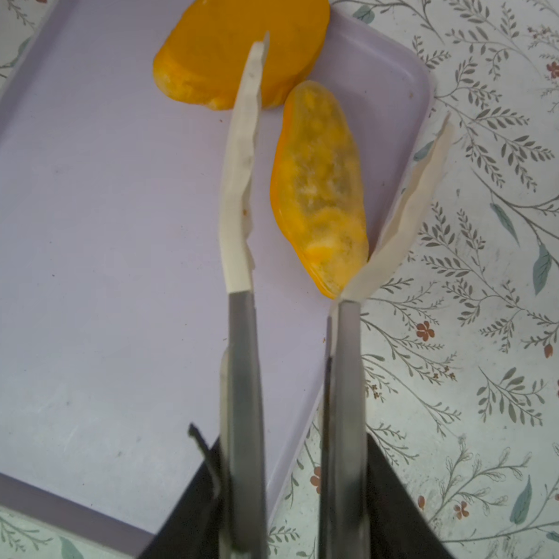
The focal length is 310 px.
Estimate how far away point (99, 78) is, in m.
0.222
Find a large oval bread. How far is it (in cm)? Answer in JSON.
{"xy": [201, 58], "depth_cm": 17.2}
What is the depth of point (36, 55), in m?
0.214
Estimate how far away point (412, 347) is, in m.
0.241
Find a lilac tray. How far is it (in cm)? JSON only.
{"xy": [46, 242], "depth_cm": 21.0}
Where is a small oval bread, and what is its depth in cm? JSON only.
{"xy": [317, 194], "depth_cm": 19.6}
